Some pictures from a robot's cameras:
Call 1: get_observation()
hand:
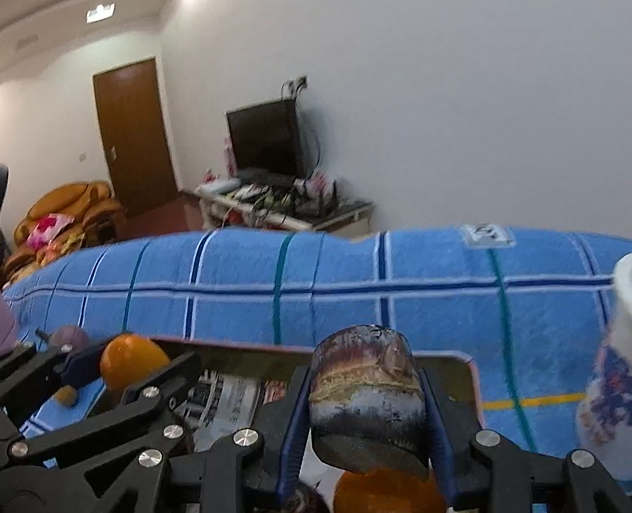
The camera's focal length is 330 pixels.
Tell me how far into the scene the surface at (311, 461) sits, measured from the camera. 5.8 inches
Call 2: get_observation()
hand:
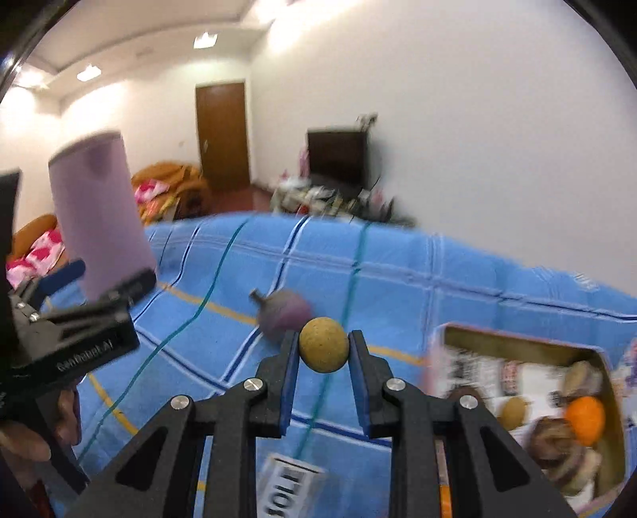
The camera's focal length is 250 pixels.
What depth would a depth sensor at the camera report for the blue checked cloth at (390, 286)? 9.2 inches
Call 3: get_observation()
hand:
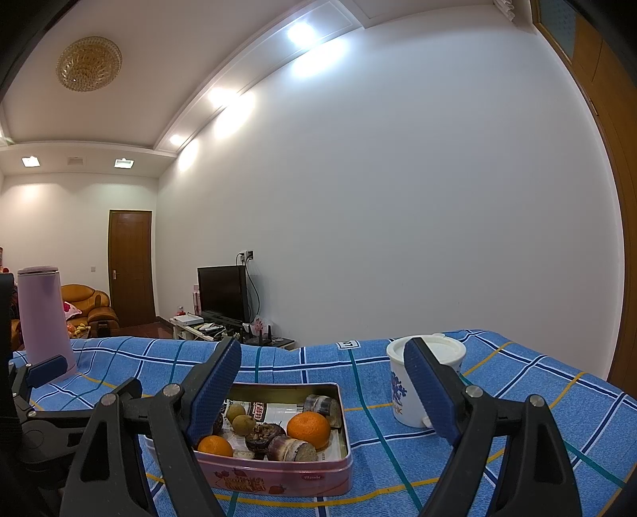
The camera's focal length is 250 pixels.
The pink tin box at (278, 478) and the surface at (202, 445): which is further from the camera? the surface at (202, 445)
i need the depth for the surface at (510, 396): 8.4 inches
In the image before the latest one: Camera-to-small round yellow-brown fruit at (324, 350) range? 4.1 inches
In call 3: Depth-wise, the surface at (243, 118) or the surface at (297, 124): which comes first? the surface at (297, 124)
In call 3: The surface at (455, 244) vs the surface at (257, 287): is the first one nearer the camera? yes
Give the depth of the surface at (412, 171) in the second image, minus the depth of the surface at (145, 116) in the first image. -90.4 inches
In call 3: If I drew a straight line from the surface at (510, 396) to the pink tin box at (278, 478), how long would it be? 11.3 inches
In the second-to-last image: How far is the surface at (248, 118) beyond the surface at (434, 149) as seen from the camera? 93.4 inches
